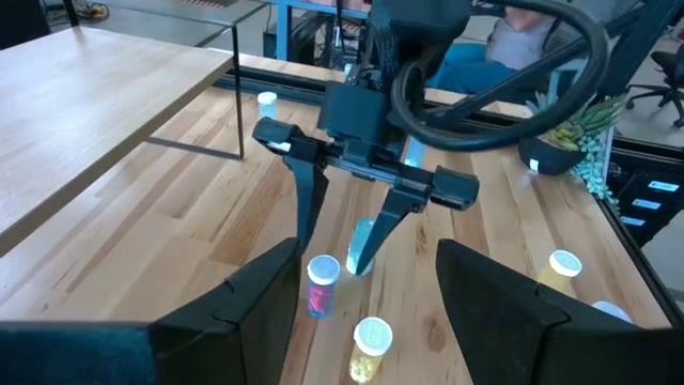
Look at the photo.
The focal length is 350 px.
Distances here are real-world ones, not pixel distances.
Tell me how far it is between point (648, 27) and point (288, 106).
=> 54.2cm
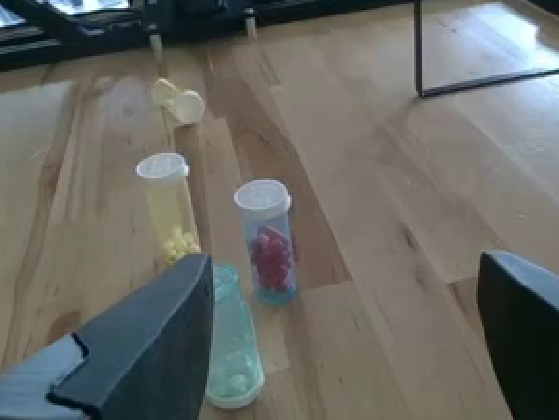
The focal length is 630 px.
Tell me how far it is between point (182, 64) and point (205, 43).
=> 6.7cm
